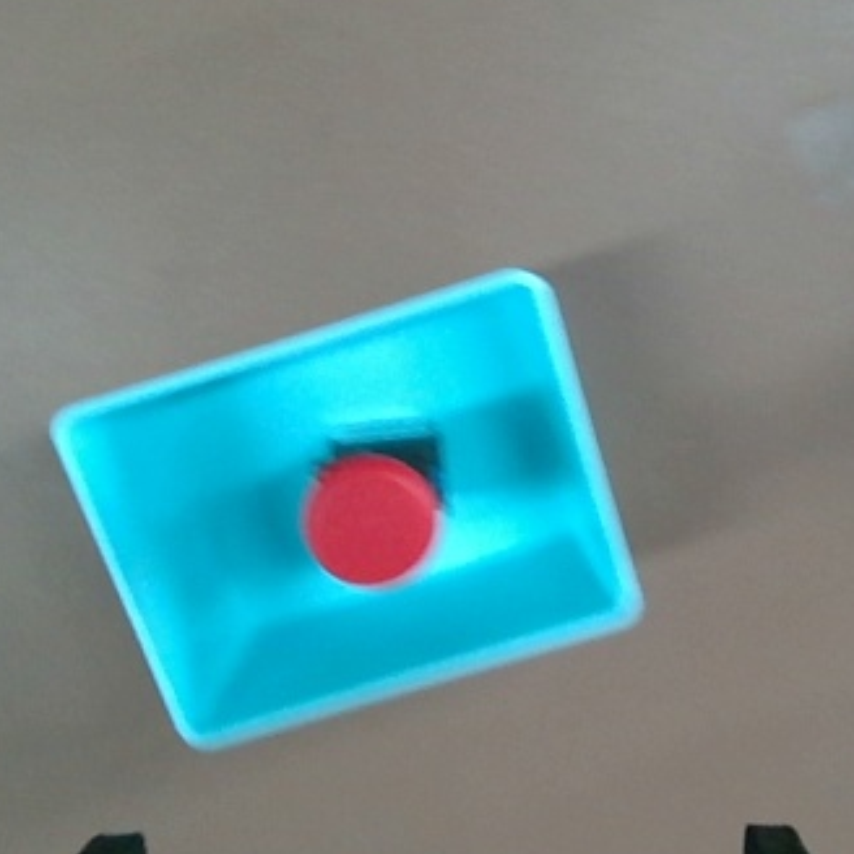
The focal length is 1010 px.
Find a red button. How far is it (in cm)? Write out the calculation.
Position in the image: (371, 511)
Opposite edges: (341, 578), (399, 462)
Span in the image = √((399 - 341)² + (578 - 462)²) = 130 px
True span ≈ 3.7 cm
Distance from the camera = focal length · true span / span in the image = 1010 · 3.7 / 130 = 28.7 cm
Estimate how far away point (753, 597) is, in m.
0.38
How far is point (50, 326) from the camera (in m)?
0.34
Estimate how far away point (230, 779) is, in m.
0.39
